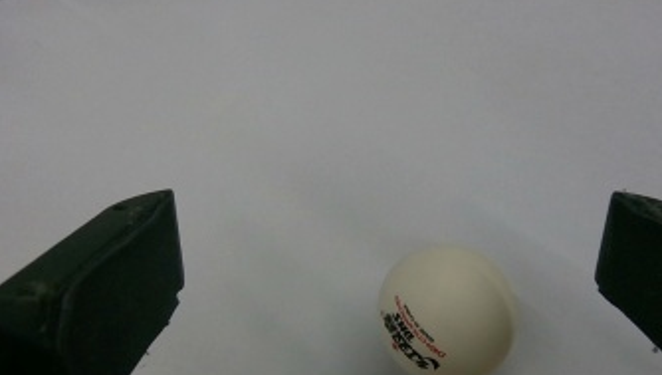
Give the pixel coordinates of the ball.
(446, 316)
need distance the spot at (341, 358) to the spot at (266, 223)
Straight line: 59 millimetres.
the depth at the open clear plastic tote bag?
The camera can't see the open clear plastic tote bag from here.
